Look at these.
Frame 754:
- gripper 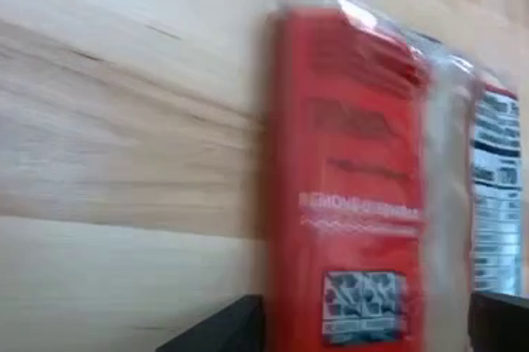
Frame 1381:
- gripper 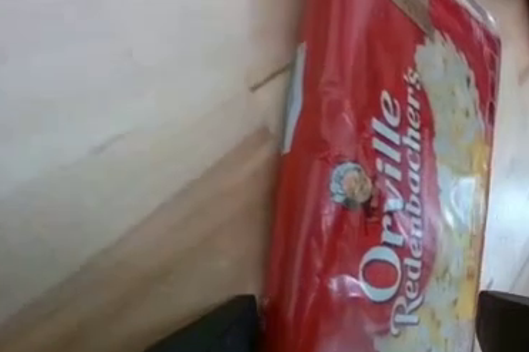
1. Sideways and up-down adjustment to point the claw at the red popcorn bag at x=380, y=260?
Just 0.5 cm to the right and 1.0 cm up.
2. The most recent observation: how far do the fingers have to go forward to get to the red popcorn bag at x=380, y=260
1.1 cm from the fingertips.
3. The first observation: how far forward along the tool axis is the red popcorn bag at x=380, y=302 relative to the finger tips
Still 0.6 cm.
